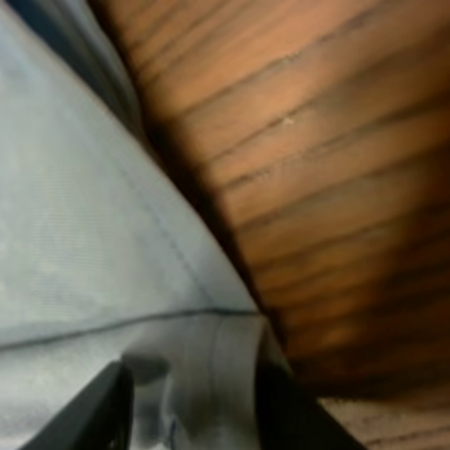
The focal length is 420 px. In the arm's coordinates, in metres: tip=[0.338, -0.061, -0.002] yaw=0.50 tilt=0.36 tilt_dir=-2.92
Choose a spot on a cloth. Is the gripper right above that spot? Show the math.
Cloth: at (4, 257)
Going straight down, the gripper lands at: (193, 384)
Offset right in the picture ≈ -0.056 m
Offset up in the picture ≈ 0.020 m
Picture right, in the arm's axes = (cos(yaw), sin(yaw)) = (cos(0.50), sin(0.50)) = (0.878, 0.479)
Picture up, in the arm's axes = (-sin(yaw), cos(yaw)) = (-0.479, 0.878)
Move = offset right × picture right + offset up × picture up = -0.056 × (0.878, 0.479) + 0.020 × (-0.479, 0.878) = (-0.059, -0.009) m
New position = tip + move = (0.338, -0.061) + (-0.059, -0.009) = (0.279, -0.070) m
Length of the move = √((-0.059)² + (-0.009)²) = 0.060 m
Lined up (within 0.02 m)? 0.060 ≥ 0.02, so no
